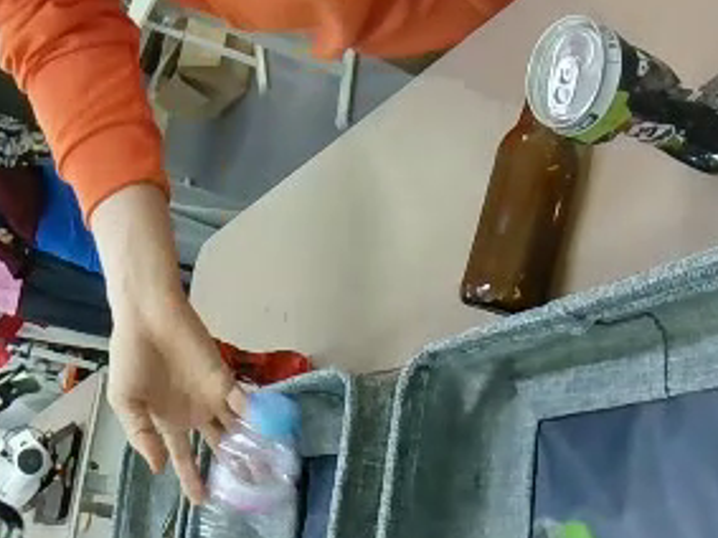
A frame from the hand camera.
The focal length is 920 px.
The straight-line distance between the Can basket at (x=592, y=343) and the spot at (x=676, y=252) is 0.071 m.
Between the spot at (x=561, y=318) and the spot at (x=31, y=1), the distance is 0.574 m.
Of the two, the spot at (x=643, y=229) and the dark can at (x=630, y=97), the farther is the spot at (x=643, y=229).
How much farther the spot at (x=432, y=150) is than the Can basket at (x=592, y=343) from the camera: 0.292 m.
